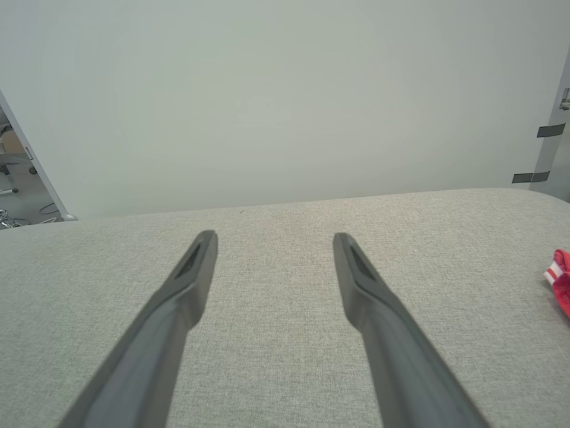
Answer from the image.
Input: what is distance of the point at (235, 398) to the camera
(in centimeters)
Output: 20.3
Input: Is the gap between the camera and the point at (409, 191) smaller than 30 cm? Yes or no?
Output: no
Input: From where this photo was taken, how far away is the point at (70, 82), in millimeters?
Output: 614
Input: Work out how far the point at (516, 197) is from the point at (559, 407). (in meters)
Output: 0.317
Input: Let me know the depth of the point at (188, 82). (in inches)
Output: 23.0
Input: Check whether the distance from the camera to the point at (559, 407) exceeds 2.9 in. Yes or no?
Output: yes
